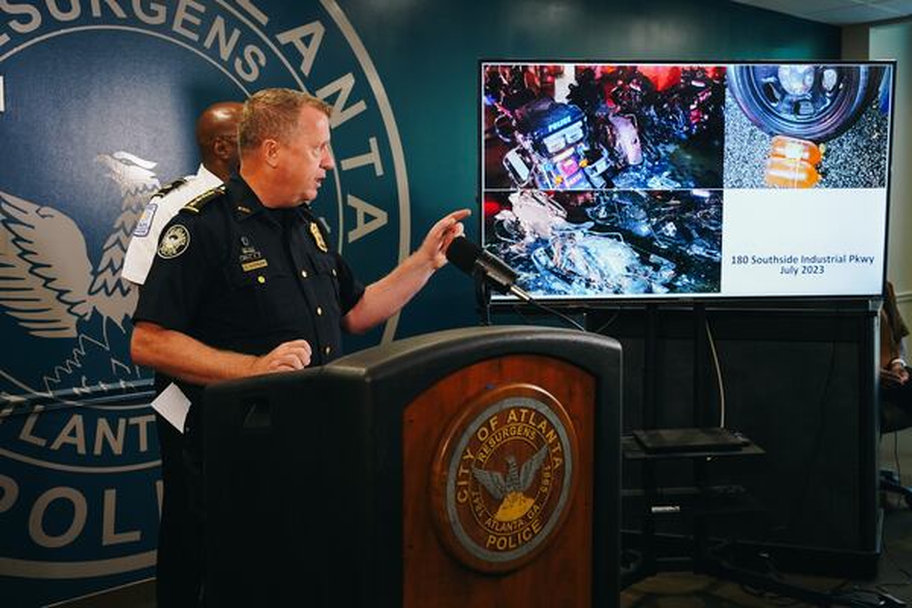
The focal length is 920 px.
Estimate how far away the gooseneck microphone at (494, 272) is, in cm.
168.6
